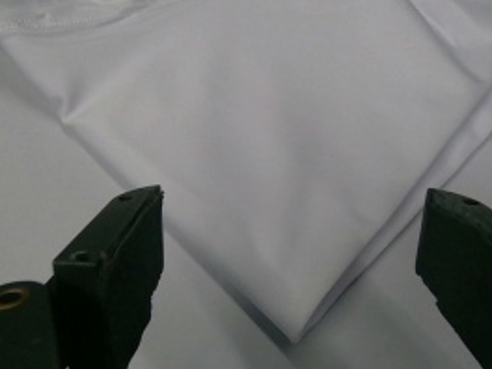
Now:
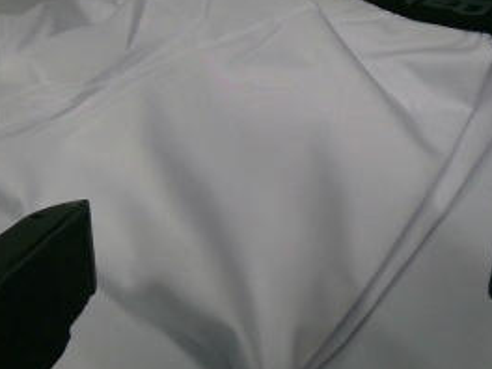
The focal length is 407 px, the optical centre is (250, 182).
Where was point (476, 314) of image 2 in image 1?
out of view
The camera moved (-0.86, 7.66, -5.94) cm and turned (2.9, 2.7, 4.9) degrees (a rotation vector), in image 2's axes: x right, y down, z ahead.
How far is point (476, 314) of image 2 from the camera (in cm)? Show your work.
Same point in image 1: out of view, so can't triangulate
Depth: about 12.6 cm
